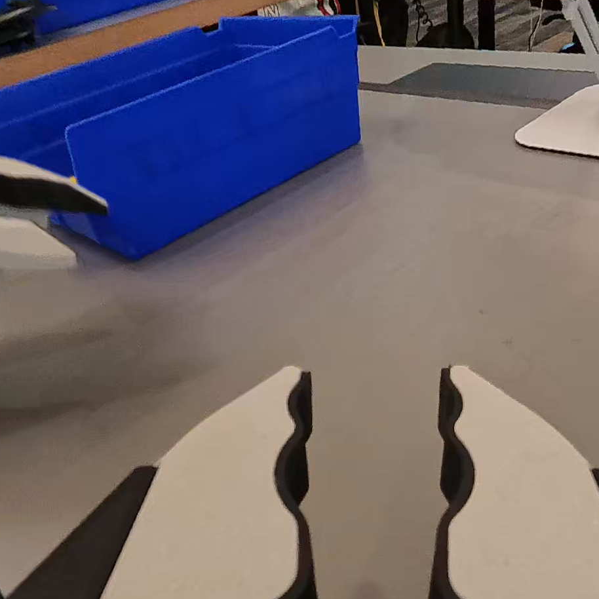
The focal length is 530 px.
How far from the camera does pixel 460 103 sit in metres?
0.616

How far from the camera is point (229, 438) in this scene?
9.9cm

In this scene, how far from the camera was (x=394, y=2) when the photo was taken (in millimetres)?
1639

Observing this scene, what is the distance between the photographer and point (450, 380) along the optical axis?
4.48 inches

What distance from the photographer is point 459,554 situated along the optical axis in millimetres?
68

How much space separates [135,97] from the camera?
2.076 ft

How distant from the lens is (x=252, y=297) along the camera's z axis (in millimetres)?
372

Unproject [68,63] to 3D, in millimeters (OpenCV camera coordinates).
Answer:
(-278, -279, 804)

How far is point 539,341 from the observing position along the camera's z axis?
267mm

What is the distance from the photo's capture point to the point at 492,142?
0.509 meters
